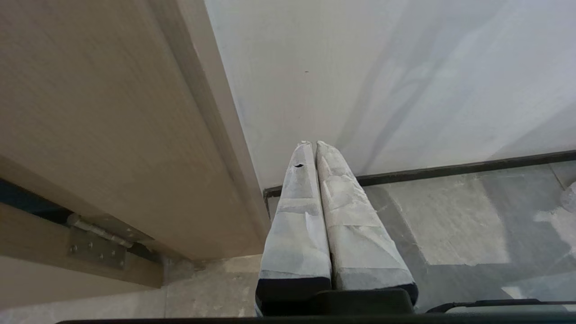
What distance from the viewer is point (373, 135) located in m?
0.609

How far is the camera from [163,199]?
0.387m

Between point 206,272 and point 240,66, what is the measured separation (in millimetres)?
516

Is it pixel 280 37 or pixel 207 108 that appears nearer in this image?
pixel 207 108

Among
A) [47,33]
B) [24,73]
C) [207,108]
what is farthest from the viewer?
[207,108]

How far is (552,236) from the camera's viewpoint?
29.07 inches

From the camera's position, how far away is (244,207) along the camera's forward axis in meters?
0.450

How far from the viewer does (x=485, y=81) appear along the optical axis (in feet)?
1.637

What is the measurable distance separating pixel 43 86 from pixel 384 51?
38.7 centimetres

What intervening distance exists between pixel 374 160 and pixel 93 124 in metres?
0.603

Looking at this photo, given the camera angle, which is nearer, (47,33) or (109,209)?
(47,33)

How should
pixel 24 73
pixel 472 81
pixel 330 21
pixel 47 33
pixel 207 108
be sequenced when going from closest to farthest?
pixel 47 33
pixel 24 73
pixel 207 108
pixel 330 21
pixel 472 81

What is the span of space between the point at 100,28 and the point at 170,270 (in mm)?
659

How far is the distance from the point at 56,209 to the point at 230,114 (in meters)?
0.285

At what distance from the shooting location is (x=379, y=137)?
62.3cm

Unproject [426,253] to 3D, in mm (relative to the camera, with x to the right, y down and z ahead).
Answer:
(341, 213, 723)

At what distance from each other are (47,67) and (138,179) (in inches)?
6.48

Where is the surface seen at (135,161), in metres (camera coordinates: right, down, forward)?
(-0.156, -0.006, 0.299)

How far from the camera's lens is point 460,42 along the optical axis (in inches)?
16.44

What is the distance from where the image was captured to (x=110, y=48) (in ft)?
0.603

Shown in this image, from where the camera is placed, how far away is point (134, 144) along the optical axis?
0.274 metres

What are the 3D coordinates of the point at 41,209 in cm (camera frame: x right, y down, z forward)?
(-31.6, 5.4, 37.6)

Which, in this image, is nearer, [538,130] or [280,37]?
[280,37]
